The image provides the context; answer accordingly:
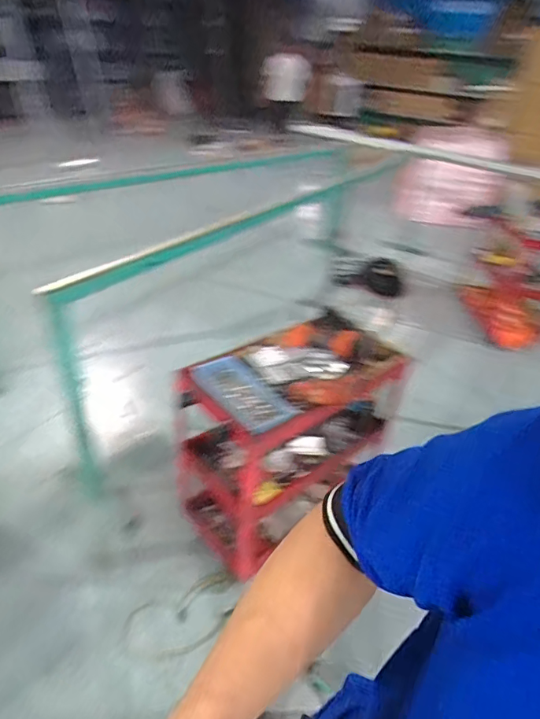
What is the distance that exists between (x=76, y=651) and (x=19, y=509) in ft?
1.778

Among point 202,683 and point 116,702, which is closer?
point 202,683

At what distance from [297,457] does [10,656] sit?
96.6 cm

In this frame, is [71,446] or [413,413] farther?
[413,413]

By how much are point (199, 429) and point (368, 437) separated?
64.9cm

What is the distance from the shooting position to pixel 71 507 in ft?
5.384

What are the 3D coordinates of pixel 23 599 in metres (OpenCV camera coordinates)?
(-0.746, 0.727, 1.409)

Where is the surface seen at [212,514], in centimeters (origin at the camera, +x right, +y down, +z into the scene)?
(-19.0, 51.7, 155.0)

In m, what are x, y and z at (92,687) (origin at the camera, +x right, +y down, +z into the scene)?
(-0.466, 0.861, 1.224)

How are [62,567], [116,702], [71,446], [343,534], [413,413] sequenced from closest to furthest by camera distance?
[343,534]
[116,702]
[62,567]
[71,446]
[413,413]

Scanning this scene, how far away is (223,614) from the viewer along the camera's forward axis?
1.411 m

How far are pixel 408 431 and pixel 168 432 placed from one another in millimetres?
1073

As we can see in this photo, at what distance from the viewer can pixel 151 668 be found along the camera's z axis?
4.100ft

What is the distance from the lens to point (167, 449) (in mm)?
1814

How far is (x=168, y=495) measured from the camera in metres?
1.817

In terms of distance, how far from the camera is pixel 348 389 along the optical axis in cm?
124.5

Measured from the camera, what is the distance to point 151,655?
1275mm

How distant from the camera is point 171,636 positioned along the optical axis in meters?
1.320

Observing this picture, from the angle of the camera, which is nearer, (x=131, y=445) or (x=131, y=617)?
(x=131, y=617)

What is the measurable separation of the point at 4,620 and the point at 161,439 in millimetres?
729

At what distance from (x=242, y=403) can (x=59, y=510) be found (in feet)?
2.841

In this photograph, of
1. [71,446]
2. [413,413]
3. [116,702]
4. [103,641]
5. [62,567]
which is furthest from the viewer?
[413,413]

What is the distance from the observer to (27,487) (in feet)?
5.491
